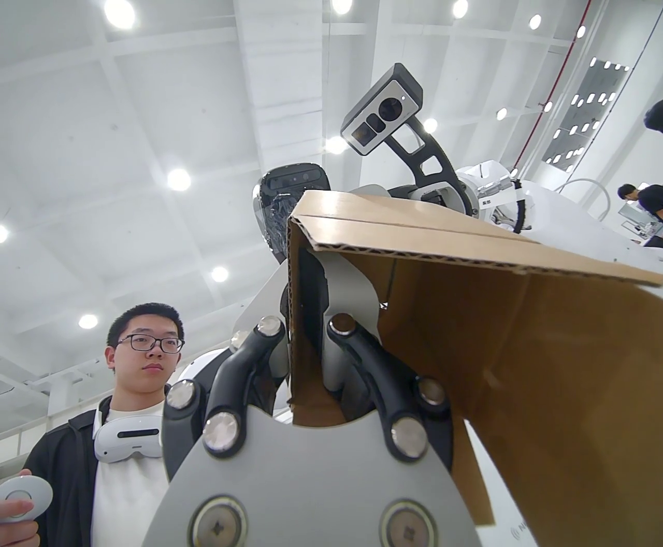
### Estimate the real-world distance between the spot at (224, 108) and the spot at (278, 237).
4.49 meters

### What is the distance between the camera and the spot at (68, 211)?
4.17 meters

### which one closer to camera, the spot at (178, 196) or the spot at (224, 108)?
The spot at (224, 108)

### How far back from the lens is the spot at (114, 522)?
0.41 meters

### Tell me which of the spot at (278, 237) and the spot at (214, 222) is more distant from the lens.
The spot at (214, 222)

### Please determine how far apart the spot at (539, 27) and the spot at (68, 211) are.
9.74 meters

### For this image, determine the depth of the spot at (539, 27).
4.29 meters

